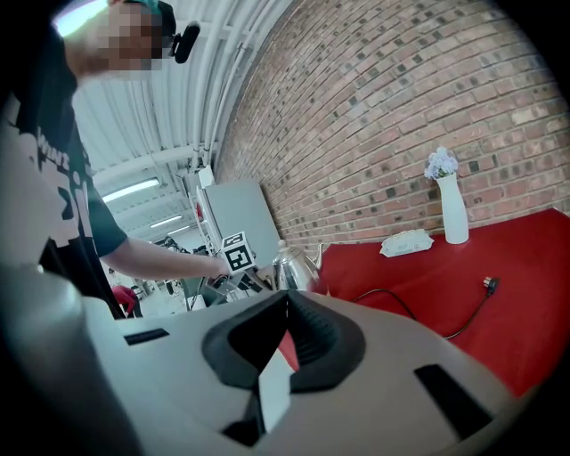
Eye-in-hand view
Which is nearest the camera out of the point at 208,148 and the point at 302,120? -> The point at 302,120
Report the point-to-point distance between the point at 208,148 and the point at 251,192. No need to be exact. -> 143 cm
Can you tell how far the point at 251,192 is from the camera? No need to be exact. -> 121 cm
Say the depth of the point at 329,160. No need to be exact. -> 70 cm
Is the point at 288,107 less than 50 cm from the camera? -> No
How much distance separates the camera from the point at 265,217? No need to be exact. -> 125 cm
